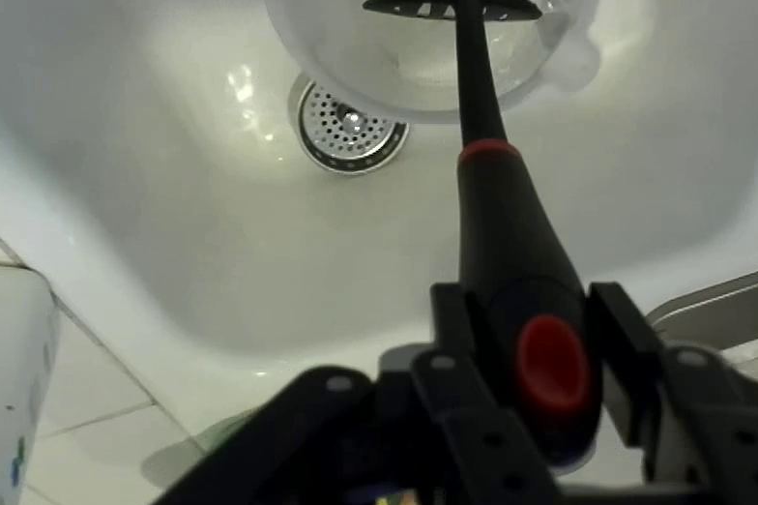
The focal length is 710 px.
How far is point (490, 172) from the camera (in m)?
0.202
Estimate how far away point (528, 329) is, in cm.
14.6
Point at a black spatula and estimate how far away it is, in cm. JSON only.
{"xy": [513, 229], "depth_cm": 17.6}
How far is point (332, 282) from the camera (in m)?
0.440
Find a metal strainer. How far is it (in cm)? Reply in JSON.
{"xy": [350, 129], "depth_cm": 50.8}
